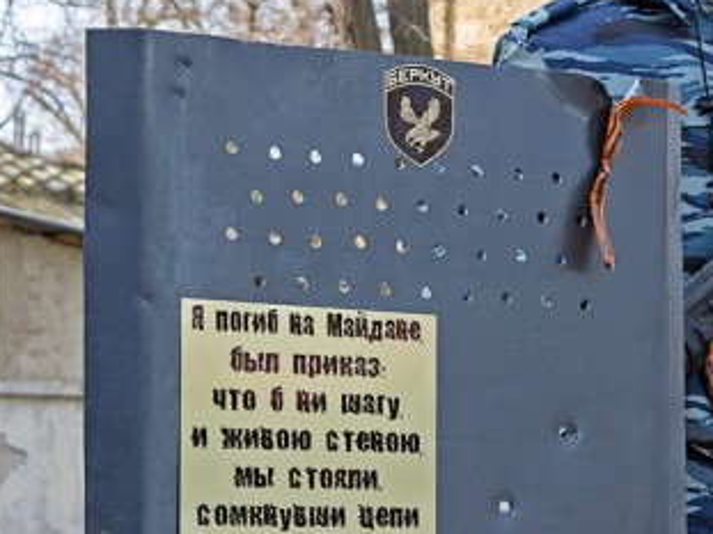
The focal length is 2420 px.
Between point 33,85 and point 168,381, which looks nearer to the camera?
point 168,381

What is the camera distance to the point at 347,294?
2.94 m

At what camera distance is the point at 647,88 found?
320 centimetres

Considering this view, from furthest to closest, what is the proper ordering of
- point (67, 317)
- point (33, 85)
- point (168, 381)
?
point (33, 85), point (67, 317), point (168, 381)

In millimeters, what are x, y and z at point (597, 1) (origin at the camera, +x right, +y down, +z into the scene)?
(414, -458, 4141)

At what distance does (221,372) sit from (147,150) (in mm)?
273

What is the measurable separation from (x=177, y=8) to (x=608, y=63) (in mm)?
15244

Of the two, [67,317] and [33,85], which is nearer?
[67,317]

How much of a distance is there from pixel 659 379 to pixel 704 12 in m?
1.17

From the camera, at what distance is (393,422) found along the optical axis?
2941 mm

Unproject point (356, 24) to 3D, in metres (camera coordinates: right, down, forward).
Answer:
(0.00, -1.10, 10.96)

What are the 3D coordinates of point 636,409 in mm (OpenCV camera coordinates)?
(361, 184, 3113)

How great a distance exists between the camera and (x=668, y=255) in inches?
126

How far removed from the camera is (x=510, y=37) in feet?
13.2

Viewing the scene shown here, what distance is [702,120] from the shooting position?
4.04m

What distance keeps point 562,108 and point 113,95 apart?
0.61 meters

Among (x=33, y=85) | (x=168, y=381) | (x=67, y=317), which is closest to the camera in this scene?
(x=168, y=381)

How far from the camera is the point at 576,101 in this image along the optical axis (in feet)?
10.3

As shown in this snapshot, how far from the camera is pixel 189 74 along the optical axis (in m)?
2.86

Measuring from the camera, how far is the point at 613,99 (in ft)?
10.5

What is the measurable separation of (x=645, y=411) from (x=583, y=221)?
0.26 m

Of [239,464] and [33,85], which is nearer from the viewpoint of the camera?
[239,464]

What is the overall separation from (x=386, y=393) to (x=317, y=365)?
0.10 metres
